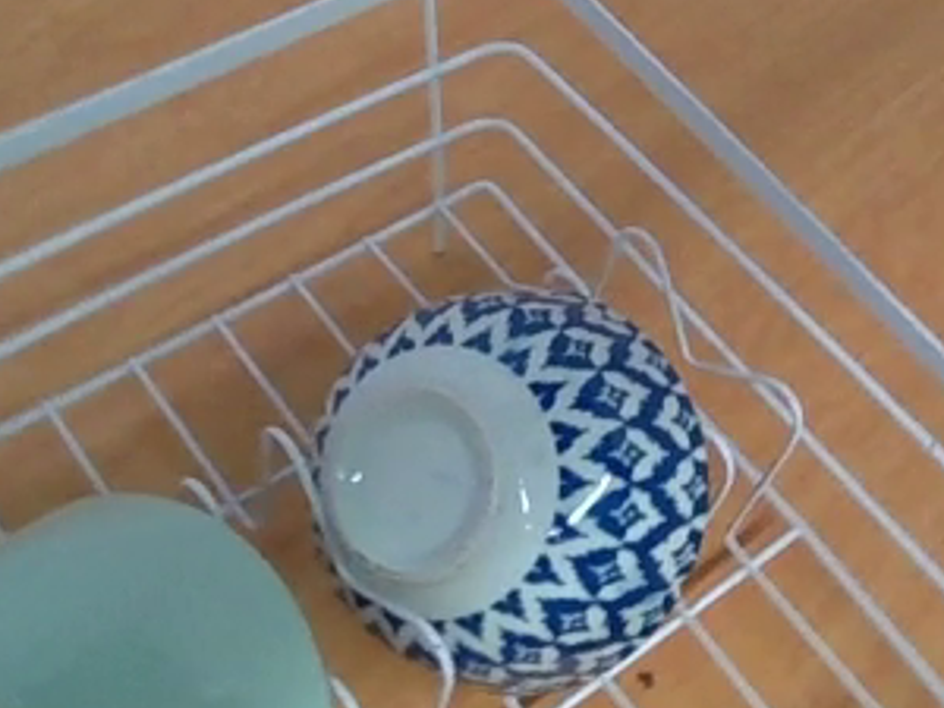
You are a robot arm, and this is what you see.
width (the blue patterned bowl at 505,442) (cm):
10.0
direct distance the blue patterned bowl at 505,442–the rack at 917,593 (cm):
17.9
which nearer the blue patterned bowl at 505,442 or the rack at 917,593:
blue patterned bowl
